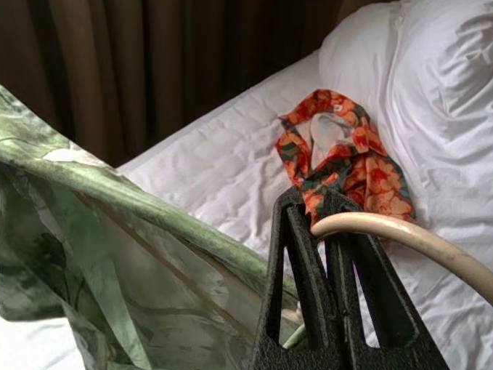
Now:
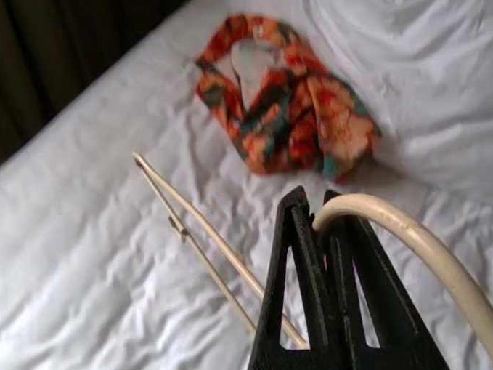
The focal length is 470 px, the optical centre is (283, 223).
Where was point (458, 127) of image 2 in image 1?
[481, 227]
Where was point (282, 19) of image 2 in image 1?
[360, 104]
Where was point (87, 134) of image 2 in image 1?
[183, 160]
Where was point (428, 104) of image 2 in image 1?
[460, 202]
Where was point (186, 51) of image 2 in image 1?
[276, 110]
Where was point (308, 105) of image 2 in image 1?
[362, 179]
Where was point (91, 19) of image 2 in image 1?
[206, 58]
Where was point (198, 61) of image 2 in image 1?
[284, 120]
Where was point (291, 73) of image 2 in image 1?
[355, 149]
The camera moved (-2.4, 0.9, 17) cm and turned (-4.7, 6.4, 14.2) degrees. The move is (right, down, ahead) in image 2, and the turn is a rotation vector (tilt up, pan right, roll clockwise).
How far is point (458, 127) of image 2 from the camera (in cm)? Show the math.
Match in image 1: (481, 227)
Lens distortion: small
Corrected for the turn = (481, 227) rotated by (4.7, -6.4, -14.2) degrees = (414, 148)
Disparity in x = 414 − 458 = -44 px
Pixels from centre = 414 − 283 = 131 px
Depth = (focal length × move right − pixels from centre × move ahead) ÷ disparity = (470 × (-2.4) − 131 × 17) ÷ (-44) = (-1128 − 2227) ÷ (-44) = -3355 ÷ (-44) = 76.2 cm
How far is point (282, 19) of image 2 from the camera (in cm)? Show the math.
Match in image 1: (360, 104)
Lens distortion: small
Corrected for the turn = (360, 104) rotated by (4.7, -6.4, -14.2) degrees = (272, 54)
Disparity in y = 54 − 19 = 35 px
Pixels from centre = 54 − 223 = -169 px
Depth = (focal length × move down − pixels from centre × move ahead) ÷ disparity = (470 × 0.9 − (-169) × 17) ÷ 35 = (423 − (-2873)) ÷ 35 = 3296 ÷ 35 = 94.2 cm
